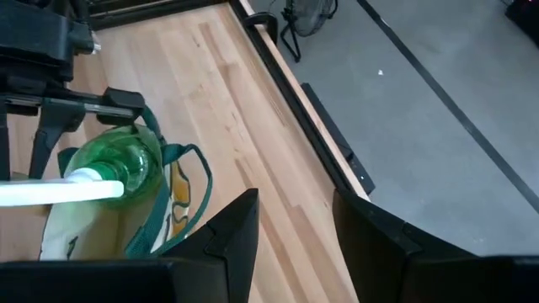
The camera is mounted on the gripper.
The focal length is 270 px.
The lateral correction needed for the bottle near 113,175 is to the left.
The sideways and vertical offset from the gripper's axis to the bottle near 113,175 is 16.0 cm to the left and 5.3 cm down.
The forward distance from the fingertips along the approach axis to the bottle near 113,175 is 13.1 cm.
